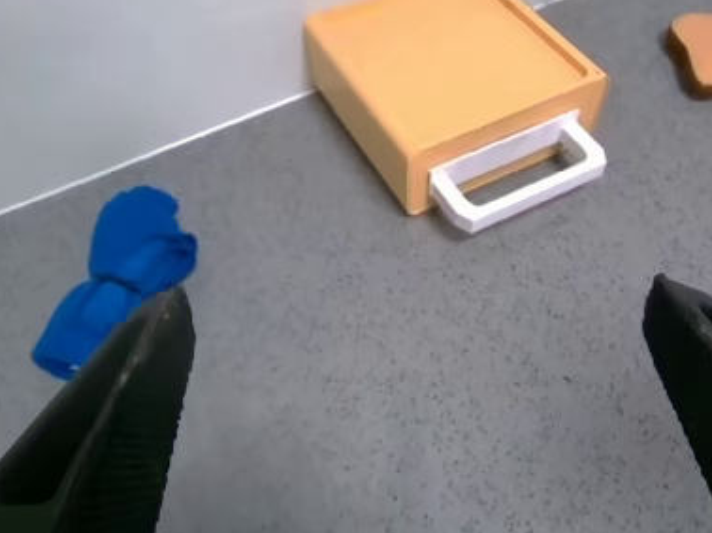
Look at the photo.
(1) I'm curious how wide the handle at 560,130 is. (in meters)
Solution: 0.066 meters
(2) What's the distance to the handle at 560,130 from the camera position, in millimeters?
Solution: 535 millimeters
